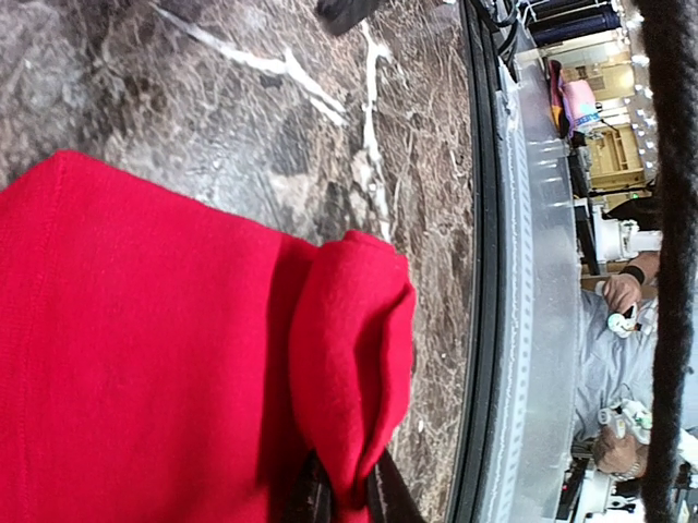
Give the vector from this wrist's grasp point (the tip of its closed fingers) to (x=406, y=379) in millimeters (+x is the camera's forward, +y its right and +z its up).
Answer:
(0, 15, 22)

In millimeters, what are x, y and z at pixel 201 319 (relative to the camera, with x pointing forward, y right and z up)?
(76, -30, -12)

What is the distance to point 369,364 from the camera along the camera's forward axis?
8.4 cm

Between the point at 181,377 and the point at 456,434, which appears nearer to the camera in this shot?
the point at 181,377

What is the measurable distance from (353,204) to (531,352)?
0.762ft

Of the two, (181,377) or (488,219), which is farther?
(488,219)

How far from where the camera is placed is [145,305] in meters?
0.067

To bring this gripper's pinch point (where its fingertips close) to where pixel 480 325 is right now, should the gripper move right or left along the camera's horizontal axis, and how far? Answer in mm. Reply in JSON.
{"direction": "right", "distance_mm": 77}

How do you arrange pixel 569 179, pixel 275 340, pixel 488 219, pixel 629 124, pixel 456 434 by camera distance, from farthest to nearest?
pixel 629 124
pixel 569 179
pixel 488 219
pixel 456 434
pixel 275 340

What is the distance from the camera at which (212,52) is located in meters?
0.084

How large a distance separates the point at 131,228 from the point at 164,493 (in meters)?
0.056

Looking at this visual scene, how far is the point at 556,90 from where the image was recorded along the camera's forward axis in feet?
1.873

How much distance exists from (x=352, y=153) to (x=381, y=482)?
0.100m

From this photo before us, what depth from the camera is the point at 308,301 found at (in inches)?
3.44

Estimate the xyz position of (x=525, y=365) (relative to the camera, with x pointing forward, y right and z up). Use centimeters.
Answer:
(25.4, 14.1, -7.8)

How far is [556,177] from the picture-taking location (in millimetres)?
471

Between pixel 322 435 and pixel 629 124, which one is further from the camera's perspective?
pixel 629 124

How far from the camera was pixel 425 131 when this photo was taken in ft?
0.549

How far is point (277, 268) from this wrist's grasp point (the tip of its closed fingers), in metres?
0.053

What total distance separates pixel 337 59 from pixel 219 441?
12.6 cm

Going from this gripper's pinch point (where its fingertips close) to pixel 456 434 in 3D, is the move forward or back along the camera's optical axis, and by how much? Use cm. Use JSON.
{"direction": "forward", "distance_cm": 7.9}

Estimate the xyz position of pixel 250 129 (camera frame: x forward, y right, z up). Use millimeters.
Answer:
(92, -24, 35)

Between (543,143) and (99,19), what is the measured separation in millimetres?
487

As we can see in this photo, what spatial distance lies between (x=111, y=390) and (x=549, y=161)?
0.513 m

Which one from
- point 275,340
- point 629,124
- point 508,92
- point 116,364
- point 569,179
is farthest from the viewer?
point 629,124

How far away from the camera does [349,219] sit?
0.391ft

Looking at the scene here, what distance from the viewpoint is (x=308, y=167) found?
10.7 centimetres
